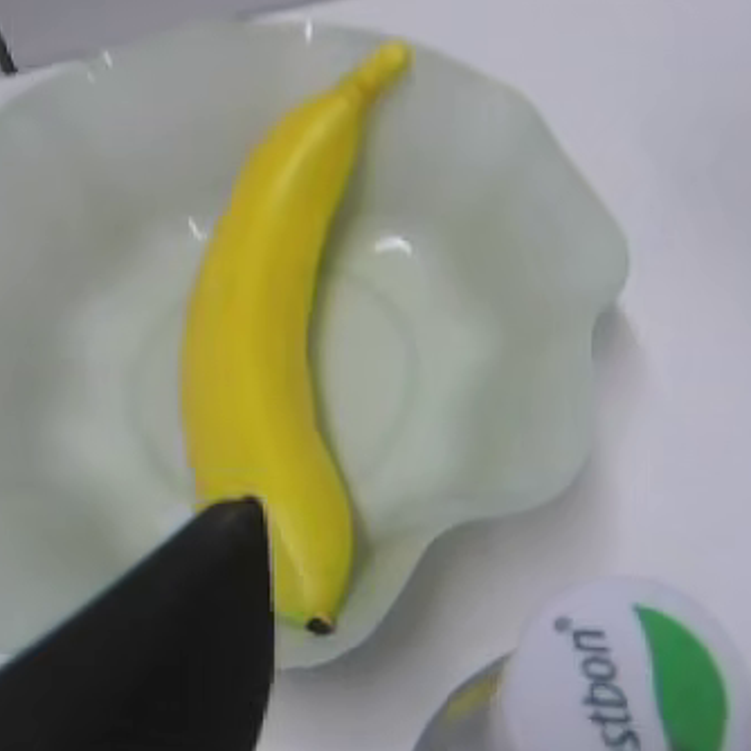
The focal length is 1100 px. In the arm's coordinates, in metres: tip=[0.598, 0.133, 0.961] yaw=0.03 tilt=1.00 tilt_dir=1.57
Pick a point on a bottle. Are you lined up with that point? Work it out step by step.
Bottle: pixel (596, 745)
Spot straight below the gripper: (528, 644)
Gap right in the image ≈ 0.009 m
Gap up in the image ≈ -0.012 m
Image right, in the arm's axes = (cos(yaw), sin(yaw)) = (cos(0.03), sin(0.03)) = (1.000, 0.030)
Image up, in the arm's axes = (-sin(yaw), cos(yaw)) = (-0.030, 1.000)
Move = gap right * image right + gap up * image up = 0.009 * (1.000, 0.030) + (-0.012) * (-0.030, 1.000) = (0.009, -0.012) m
New position = tip + move = (0.598, 0.133) + (0.009, -0.012) = (0.607, 0.121) m
Length of the move = sqrt(0.009^2 + (-0.012)^2) = 0.015 m
Lined up (within 0.02 m)? 0.015 < 0.02, so yes
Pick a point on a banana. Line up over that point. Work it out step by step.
Banana: pixel (257, 446)
Spot straight below the gripper: (528, 644)
Gap right in the image ≈ -0.064 m
Gap up in the image ≈ 0.091 m
Image right, in the arm's axes = (cos(yaw), sin(yaw)) = (cos(0.03), sin(0.03)) = (1.000, 0.030)
Image up, in the arm's axes = (-sin(yaw), cos(yaw)) = (-0.030, 1.000)
Move = gap right * image right + gap up * image up = -0.064 * (1.000, 0.030) + 0.091 * (-0.030, 1.000) = (-0.067, 0.089) m
New position = tip + move = (0.598, 0.133) + (-0.067, 0.089) = (0.531, 0.222) m
Length of the move = sqrt((-0.067)^2 + 0.089^2) = 0.111 m
Already lined up (within 0.02 m)? 0.111 >= 0.02, so no
